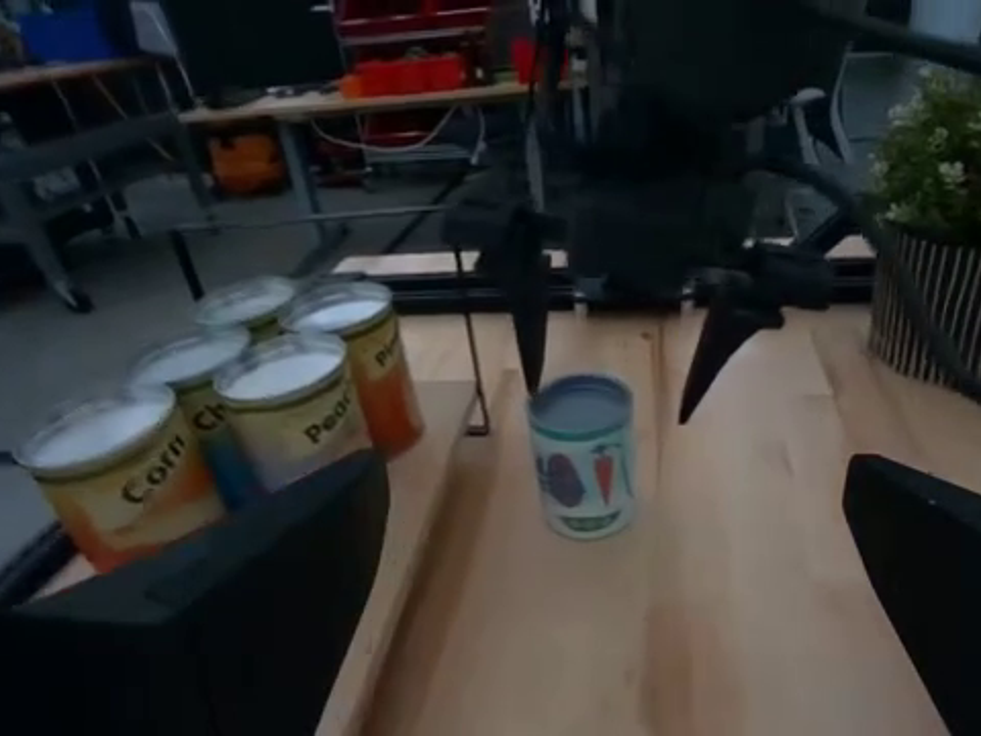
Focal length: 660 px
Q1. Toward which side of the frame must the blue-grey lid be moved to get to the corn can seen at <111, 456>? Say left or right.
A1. left

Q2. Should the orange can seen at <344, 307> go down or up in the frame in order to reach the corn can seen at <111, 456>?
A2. down

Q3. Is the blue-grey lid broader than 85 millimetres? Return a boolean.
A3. false

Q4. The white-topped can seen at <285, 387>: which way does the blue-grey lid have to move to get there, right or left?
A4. left

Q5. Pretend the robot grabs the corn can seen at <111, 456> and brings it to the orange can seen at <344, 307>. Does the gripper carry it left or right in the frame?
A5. right

